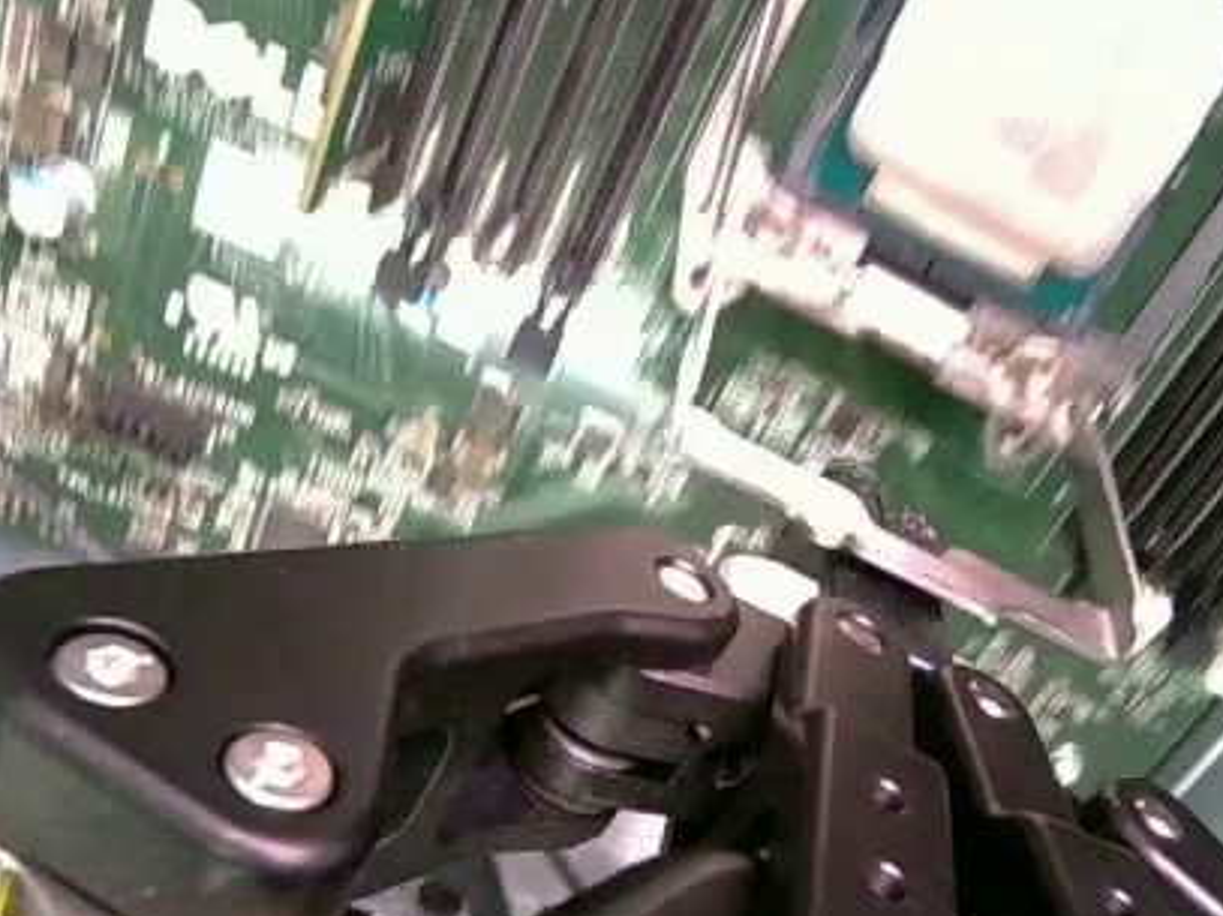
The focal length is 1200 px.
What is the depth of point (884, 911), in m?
0.080
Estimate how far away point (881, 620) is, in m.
0.136
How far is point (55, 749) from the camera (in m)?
0.065
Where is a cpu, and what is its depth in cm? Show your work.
Pixel: (1047, 91)
Endpoints: (909, 2), (1189, 149)
Size in the image = sqrt((1189 - 909)^2 + (149 - 2)^2) = 316 px
Physical size: about 4.3 cm
Depth = focal length * physical size / size in the image = 1200 * 4.3 / 316 = 16.3 cm
